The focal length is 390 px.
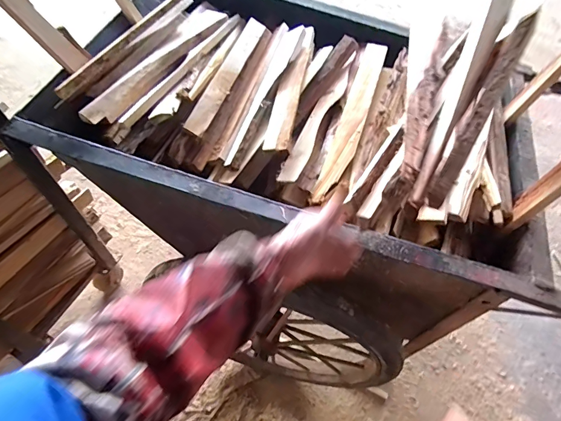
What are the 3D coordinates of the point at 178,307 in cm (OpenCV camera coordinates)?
(-9.5, 9.0, 36.5)

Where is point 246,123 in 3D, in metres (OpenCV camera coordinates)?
(-0.074, -0.187, 0.851)

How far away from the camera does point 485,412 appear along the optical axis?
1.25 m

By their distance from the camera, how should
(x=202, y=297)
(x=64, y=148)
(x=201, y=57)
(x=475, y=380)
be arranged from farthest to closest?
(x=475, y=380)
(x=201, y=57)
(x=64, y=148)
(x=202, y=297)

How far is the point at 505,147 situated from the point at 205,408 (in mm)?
1136

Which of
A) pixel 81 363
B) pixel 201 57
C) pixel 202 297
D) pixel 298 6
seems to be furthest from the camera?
pixel 298 6

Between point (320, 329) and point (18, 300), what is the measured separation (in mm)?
963

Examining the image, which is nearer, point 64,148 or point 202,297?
point 202,297

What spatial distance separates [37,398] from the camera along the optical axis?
0.25m

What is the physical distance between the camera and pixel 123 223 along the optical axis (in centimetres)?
168.0

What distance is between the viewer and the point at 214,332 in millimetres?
383

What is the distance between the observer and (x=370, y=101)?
91.9cm

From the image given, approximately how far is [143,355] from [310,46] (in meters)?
0.88

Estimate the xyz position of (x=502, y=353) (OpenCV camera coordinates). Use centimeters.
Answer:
(77.3, 49.6, 137.0)

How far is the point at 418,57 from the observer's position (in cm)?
64.7

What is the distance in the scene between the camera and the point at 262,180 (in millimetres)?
879

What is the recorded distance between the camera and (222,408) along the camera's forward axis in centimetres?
124.9

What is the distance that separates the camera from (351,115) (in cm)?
88.6

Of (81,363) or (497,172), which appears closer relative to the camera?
(81,363)

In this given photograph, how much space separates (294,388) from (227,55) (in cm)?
102.3

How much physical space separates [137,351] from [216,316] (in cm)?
8.1

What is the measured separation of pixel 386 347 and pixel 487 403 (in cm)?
59.7
